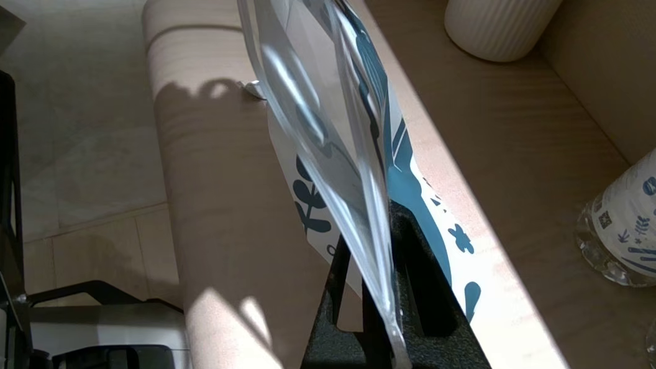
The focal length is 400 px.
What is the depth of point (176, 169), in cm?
28.3
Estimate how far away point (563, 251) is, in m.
0.28
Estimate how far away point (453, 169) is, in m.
0.30
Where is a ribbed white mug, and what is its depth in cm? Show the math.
Location: (495, 27)
Edges: (446, 31), (542, 31)
Apparent span = 542 - 446 = 96 px
Actual span ≈ 8.3 cm
Depth = focal length × actual span / apparent span = 400 × 8.3 / 96 = 34.6 cm
